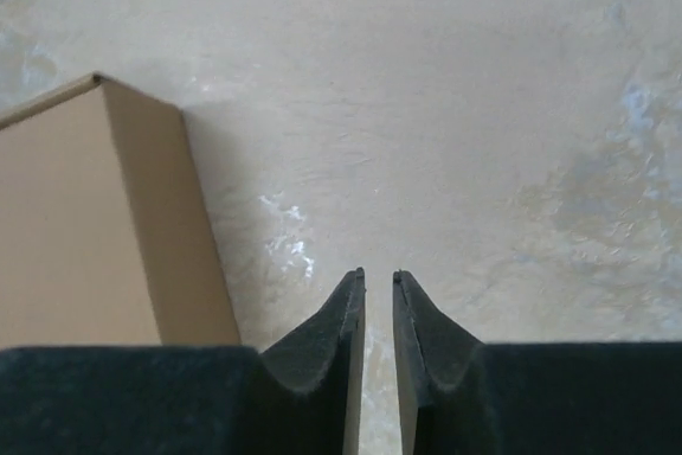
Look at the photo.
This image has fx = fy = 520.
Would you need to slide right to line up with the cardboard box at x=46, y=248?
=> no
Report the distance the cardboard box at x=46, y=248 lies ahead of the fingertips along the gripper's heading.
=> 49 mm
